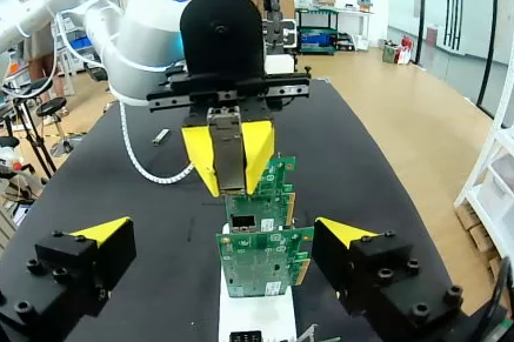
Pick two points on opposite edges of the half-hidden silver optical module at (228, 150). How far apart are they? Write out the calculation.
Real size ~ 1.6 cm
Edges: (214, 152), (244, 148)
Size in pixels = sqrt((244 - 214)**2 + (152 - 148)**2) = 30 px
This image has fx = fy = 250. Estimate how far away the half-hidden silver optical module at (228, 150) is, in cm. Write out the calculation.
Depth = focal length * real size / size in pixels = 250 * 1.6 / 30 = 13.3 cm
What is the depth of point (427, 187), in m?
1.195
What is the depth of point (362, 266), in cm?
5.9
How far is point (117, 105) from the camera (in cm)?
70.3
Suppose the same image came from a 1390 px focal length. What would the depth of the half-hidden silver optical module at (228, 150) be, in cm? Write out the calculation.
Depth = focal length * real size / size in pixels = 1390 * 1.6 / 30 = 74.1 cm
